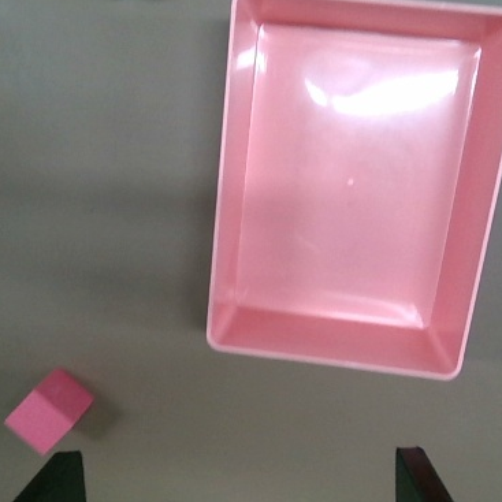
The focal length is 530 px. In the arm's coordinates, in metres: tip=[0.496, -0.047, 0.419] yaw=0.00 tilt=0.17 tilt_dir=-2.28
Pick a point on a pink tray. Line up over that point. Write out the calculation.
Pink tray: at (371, 107)
Where the gripper would land: (305, 223)
Offset right in the image ≈ 0.066 m
Offset up in the image ≈ 0.119 m
Image right, in the arm's axes = (cos(yaw), sin(yaw)) = (cos(0.00), sin(0.00)) = (1.000, 0.000)
Image up, in the arm's axes = (-sin(yaw), cos(yaw)) = (0.000, 1.000)
Move = offset right × image right + offset up × image up = 0.066 × (1.000, 0.000) + 0.119 × (0.000, 1.000) = (0.066, 0.119) m
Goal = tip + move = (0.496, -0.047) + (0.066, 0.119) = (0.562, 0.072) m
Distance to move = √(0.066² + 0.119²) = 0.136 m
Lined up to begin with (within 0.02 m)? 0.136 ≥ 0.02, so no
